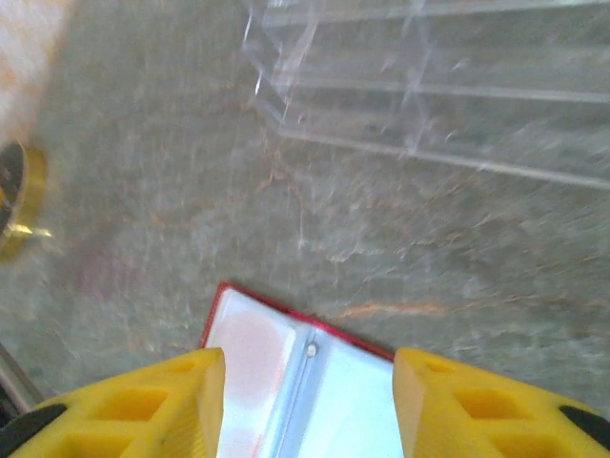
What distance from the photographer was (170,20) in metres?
0.366

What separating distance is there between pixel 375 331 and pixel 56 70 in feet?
1.805

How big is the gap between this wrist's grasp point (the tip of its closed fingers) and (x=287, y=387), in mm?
120

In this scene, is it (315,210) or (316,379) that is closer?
(316,379)

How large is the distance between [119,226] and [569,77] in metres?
0.341

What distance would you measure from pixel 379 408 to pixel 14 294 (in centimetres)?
44.4

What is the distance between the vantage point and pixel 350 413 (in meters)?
0.180

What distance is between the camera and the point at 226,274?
0.831 ft

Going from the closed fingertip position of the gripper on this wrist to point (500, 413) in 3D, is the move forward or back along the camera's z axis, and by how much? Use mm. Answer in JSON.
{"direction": "back", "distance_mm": 23}

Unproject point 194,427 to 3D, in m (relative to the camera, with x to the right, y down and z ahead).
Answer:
(-0.022, 0.038, 0.070)

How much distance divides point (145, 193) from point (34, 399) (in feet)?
0.741

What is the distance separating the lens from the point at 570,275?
0.152 metres

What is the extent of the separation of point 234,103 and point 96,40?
0.953ft

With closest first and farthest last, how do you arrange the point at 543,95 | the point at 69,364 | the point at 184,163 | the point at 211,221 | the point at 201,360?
the point at 201,360
the point at 543,95
the point at 211,221
the point at 184,163
the point at 69,364

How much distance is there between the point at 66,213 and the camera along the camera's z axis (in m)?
0.396

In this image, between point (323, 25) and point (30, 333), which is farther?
point (30, 333)

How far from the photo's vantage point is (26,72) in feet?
1.824

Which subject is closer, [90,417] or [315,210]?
[90,417]

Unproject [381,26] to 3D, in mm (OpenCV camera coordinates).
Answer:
(42, -116, 215)

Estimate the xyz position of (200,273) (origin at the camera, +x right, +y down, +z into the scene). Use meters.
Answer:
(-0.078, 0.034, 0.267)

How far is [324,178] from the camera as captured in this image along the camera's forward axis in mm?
227

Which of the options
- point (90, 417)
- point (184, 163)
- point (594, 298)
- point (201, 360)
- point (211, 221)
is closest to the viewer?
point (90, 417)

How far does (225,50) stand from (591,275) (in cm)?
29.3

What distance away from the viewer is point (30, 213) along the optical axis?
0.426 metres

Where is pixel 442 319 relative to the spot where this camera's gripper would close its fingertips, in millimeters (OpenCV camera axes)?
(62, 9, 81)

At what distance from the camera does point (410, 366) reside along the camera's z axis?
7.9 cm

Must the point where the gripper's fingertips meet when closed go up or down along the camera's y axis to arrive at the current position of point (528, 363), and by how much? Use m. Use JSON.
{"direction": "down", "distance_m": 0.022}
